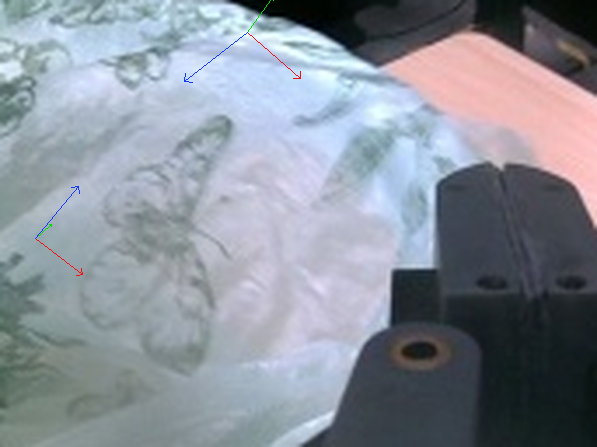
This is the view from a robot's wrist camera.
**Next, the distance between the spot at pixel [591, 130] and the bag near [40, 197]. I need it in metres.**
0.462

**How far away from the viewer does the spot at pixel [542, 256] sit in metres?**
0.086

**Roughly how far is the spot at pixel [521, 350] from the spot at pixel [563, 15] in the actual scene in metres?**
1.637

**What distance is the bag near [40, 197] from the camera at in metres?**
0.176

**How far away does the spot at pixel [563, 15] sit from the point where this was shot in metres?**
1.551

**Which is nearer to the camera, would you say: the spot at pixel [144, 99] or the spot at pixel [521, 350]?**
spot at pixel [521, 350]

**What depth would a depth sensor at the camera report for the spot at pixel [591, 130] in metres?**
0.541

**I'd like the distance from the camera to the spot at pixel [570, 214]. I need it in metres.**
0.097

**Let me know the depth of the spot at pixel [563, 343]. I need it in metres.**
0.079

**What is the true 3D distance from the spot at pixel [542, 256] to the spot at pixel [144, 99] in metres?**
0.120

